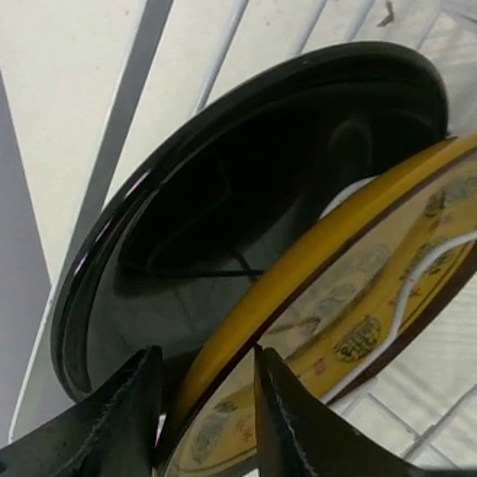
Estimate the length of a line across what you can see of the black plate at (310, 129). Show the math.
True size ≈ 12.3 cm
Opposite edges: (57, 370), (402, 48)
Size in the image = √((402 - 57)² + (370 - 48)²) = 472 px
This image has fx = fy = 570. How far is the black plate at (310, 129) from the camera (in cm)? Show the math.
Distance from the camera = focal length × true size / size in the image = 570 × 12.3 / 472 = 14.9 cm
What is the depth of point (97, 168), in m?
0.317
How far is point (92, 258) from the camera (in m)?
0.136
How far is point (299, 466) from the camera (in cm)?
7.3
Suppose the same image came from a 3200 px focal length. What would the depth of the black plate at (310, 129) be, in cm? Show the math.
Distance from the camera = focal length × true size / size in the image = 3200 × 12.3 / 472 = 83.4 cm
